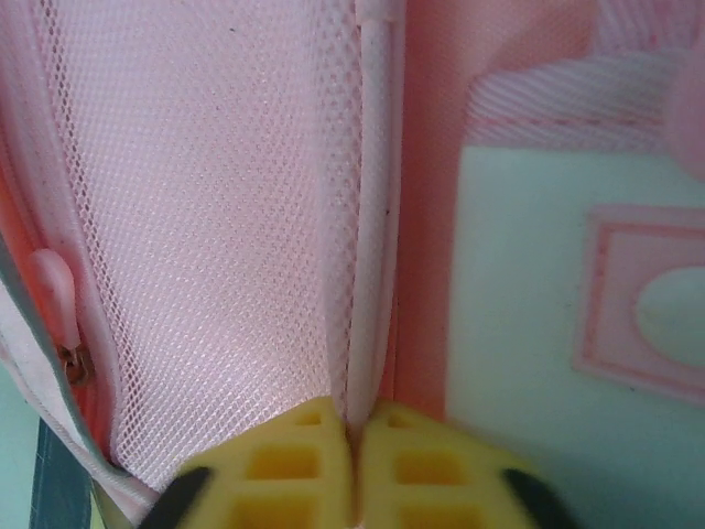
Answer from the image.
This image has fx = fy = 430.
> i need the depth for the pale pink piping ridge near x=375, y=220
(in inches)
2.9 inches.
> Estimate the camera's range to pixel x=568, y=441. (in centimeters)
6.7 centimeters.
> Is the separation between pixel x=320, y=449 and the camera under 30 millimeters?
Nope.
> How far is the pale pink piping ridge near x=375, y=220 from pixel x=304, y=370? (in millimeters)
43 millimeters.
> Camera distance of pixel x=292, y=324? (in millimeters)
97 millimeters.
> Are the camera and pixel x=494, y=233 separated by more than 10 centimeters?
Nope.
